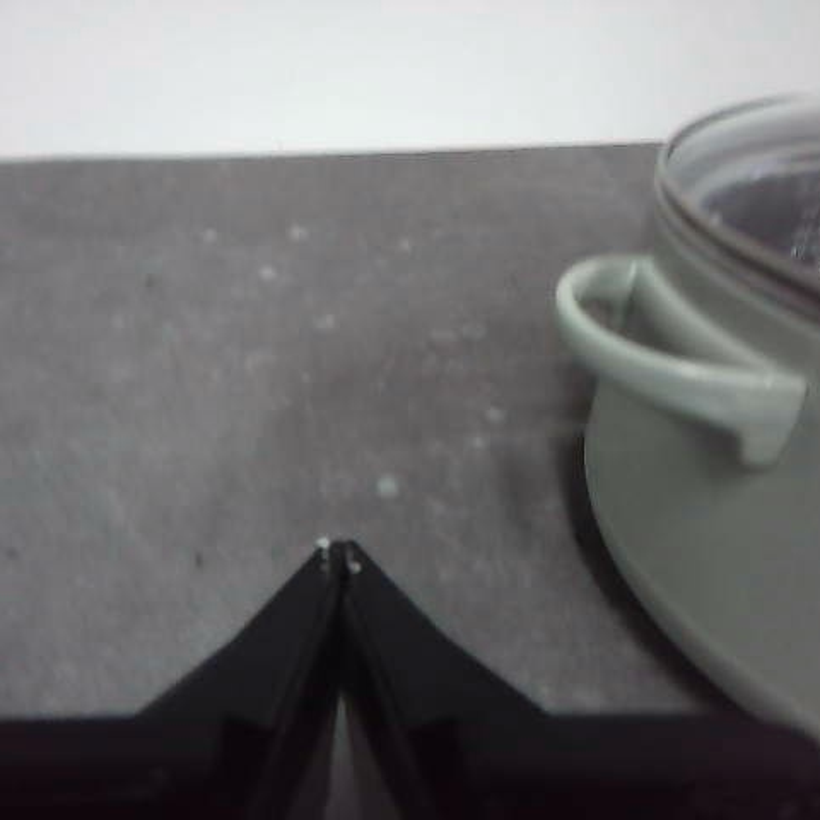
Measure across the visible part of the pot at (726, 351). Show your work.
Actual size ≈ 18.9 cm
Opposite edges: (714, 117), (714, 679)
Apparent size = 679 − 117 = 562 px
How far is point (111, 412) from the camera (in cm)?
38.4
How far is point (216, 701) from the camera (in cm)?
8.2
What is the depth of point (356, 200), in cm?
62.3
